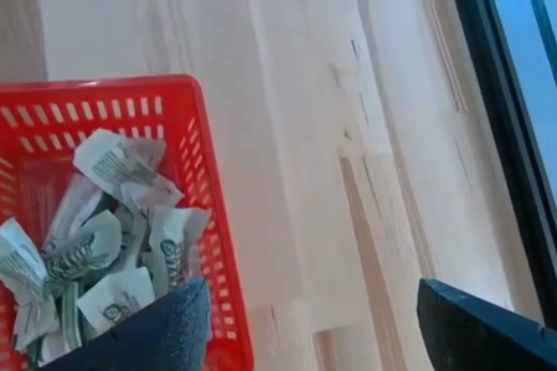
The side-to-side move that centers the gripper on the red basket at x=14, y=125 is 14.5 cm left.
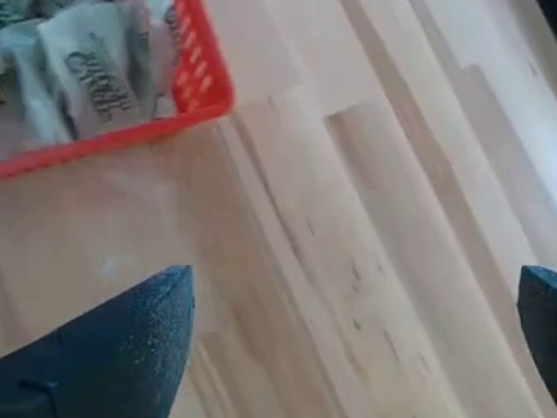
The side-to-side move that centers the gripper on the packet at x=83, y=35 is 10.6 cm left.
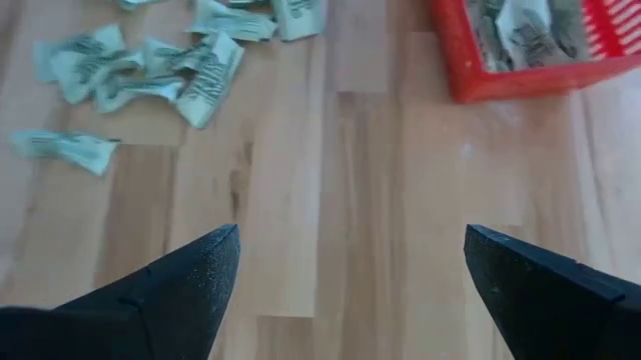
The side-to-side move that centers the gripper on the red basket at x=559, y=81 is 12.7 cm right.
